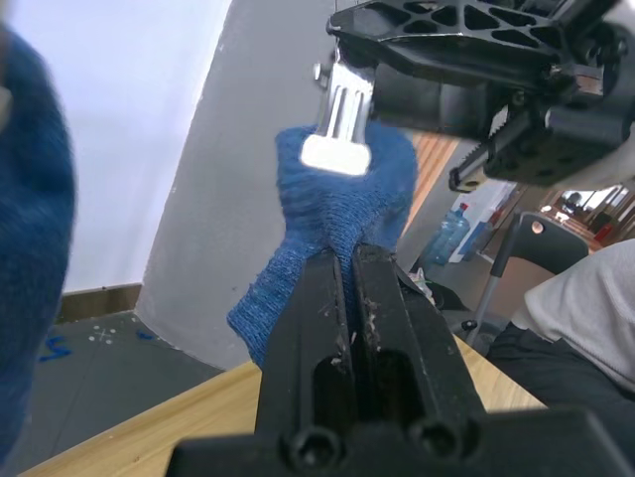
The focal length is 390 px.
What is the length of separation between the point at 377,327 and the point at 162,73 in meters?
0.98

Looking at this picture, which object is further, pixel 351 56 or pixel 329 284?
pixel 351 56

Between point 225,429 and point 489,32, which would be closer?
point 489,32

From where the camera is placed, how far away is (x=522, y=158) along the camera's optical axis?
0.14 metres

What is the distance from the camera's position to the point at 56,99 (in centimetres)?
12.6

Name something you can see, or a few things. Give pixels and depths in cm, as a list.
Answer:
- blue sock (332, 213): 10.3 cm

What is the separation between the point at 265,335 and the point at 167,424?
18.1cm

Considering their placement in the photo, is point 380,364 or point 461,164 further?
point 461,164

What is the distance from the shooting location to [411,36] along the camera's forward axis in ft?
0.36

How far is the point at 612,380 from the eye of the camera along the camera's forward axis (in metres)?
0.81

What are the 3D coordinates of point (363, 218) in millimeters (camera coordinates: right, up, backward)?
(11, 5, -104)

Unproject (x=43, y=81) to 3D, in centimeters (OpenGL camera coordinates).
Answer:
(-8.8, 4.8, -12.1)

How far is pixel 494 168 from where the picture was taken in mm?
150

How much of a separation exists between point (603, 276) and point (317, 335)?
970 mm

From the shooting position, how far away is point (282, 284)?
0.344ft

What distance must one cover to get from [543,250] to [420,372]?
104.8 centimetres

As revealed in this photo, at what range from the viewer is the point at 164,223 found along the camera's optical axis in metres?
1.12

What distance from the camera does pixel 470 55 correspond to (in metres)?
0.11
